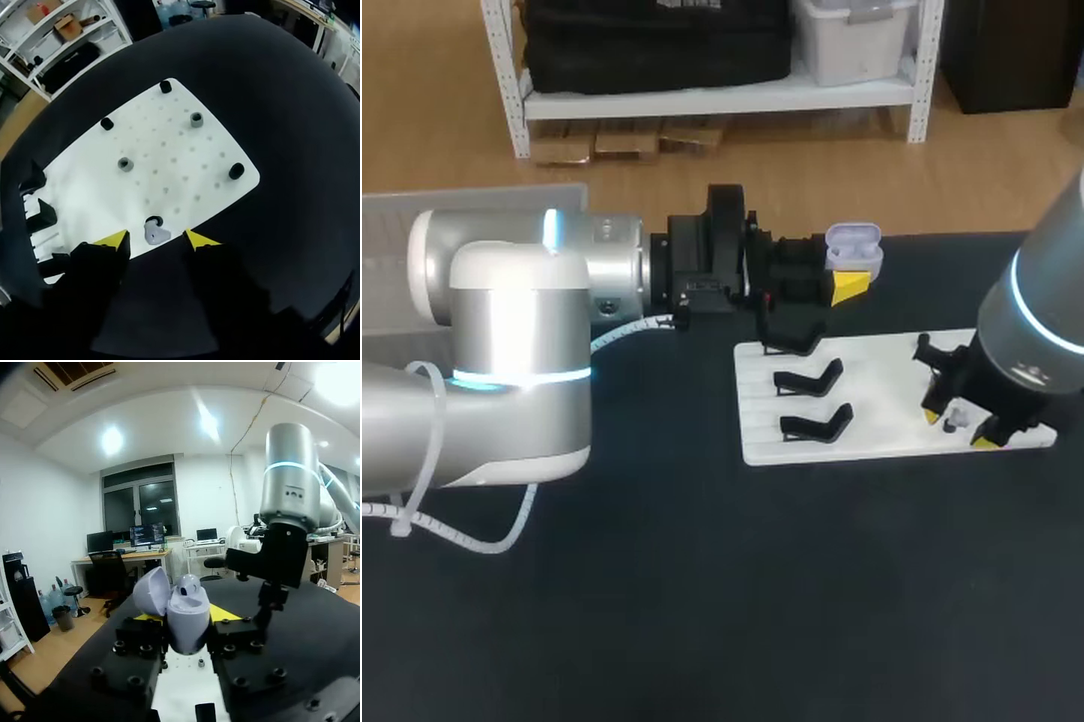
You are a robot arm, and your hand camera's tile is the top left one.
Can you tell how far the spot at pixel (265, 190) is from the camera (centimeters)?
13.1 centimetres

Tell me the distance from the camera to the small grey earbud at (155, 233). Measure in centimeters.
9.9 centimetres

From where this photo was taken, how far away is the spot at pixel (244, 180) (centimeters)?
13.1 centimetres

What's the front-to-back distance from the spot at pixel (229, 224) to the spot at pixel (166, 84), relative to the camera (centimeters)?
2.6 centimetres

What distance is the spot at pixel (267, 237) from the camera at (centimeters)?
12.1 centimetres

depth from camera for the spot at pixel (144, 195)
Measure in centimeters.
14.0 centimetres

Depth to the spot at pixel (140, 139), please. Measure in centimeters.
15.4 centimetres

